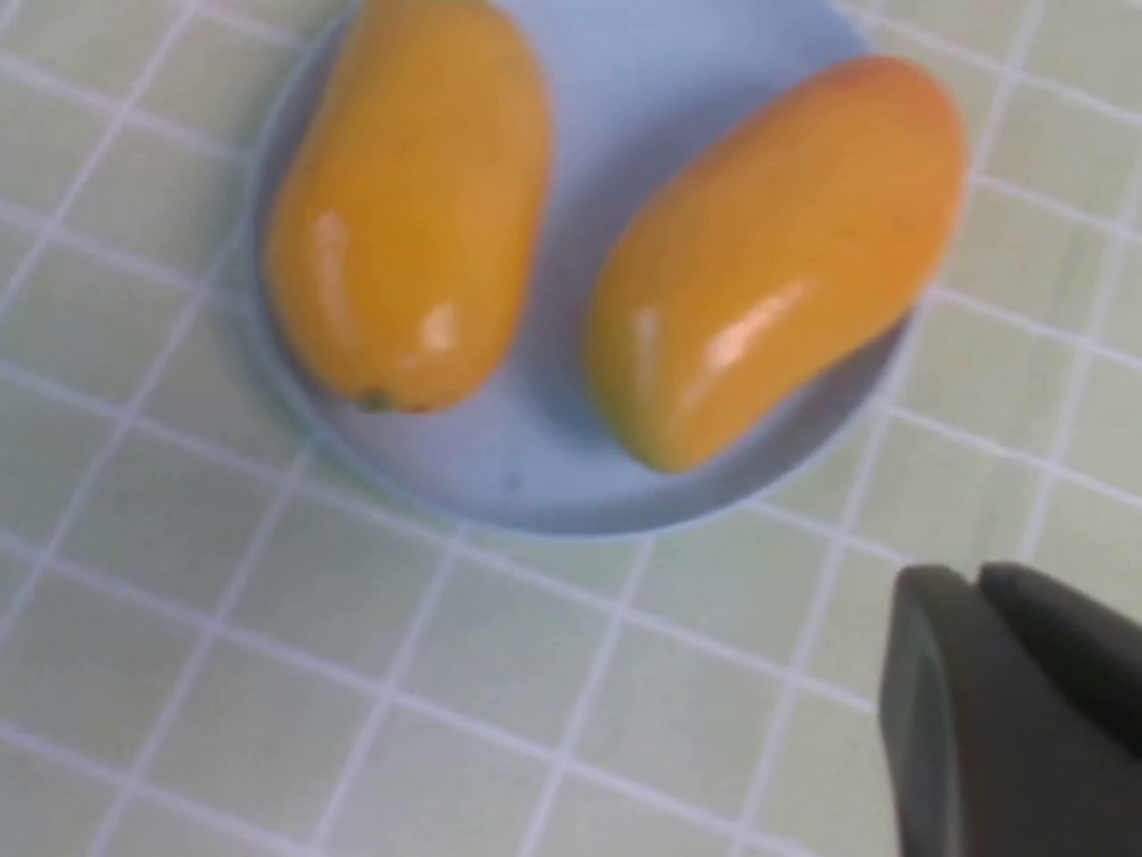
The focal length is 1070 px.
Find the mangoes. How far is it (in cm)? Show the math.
Pixel: (407, 199)
Edges: (289, 171), (539, 232)
Apparent span = sqrt((539 - 289)^2 + (232 - 171)^2) = 257 px
Real span ≈ 6.5 cm
Depth = focal length * real span / apparent span = 1070 * 6.5 / 257 = 27.1 cm
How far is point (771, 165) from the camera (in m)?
0.272
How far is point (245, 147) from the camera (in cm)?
31.8
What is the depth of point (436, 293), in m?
0.258
